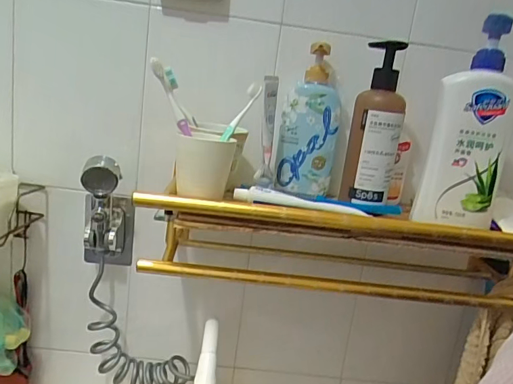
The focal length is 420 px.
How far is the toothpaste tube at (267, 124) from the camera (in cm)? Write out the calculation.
Edges: (269, 75), (263, 185)
Physical size ≈ 15.2 cm
Size in pixels = √((269 - 263)² + (185 - 75)²) = 110 px
Depth = focal length × physical size / size in pixels = 420 × 15.2 / 110 = 58.0 cm
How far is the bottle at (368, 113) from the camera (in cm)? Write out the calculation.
Edges: (393, 40), (362, 202)
Physical size ≈ 22.4 cm
Size in pixels = √((393 - 362)² + (202 - 40)²) = 165 px
Depth = focal length × physical size / size in pixels = 420 × 22.4 / 165 = 57.0 cm
